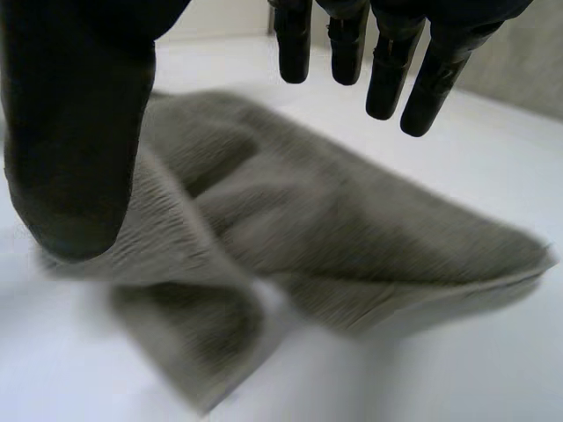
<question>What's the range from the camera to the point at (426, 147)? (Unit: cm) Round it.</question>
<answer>44 cm</answer>
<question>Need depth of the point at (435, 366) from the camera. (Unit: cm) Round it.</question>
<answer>19 cm</answer>
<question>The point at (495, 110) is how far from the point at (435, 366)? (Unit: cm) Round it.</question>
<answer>56 cm</answer>
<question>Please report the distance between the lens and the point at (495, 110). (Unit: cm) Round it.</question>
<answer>60 cm</answer>
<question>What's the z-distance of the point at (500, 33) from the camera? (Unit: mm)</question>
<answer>600 mm</answer>
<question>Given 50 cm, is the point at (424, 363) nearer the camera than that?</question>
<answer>yes</answer>
